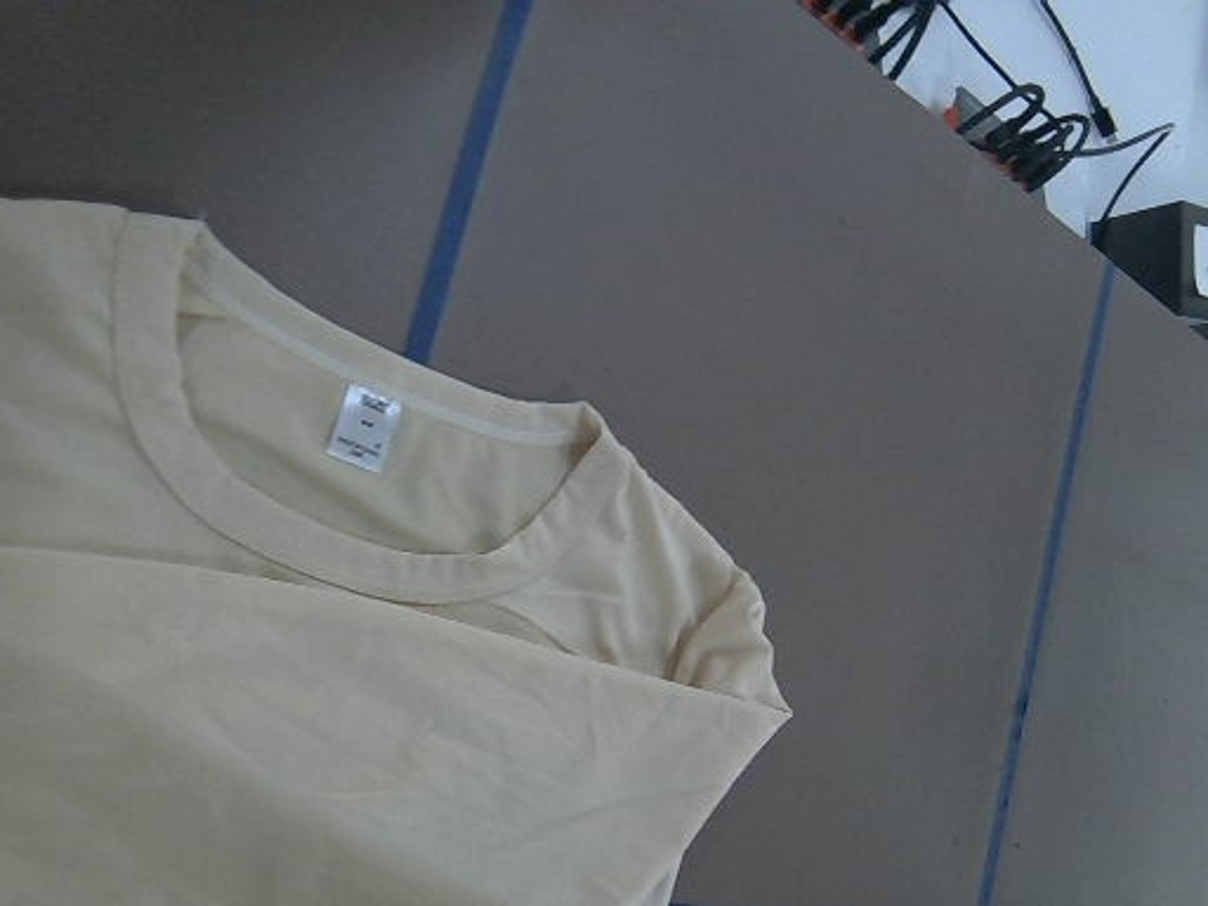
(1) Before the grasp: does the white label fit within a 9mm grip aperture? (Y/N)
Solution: N
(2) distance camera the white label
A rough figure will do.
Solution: 372mm
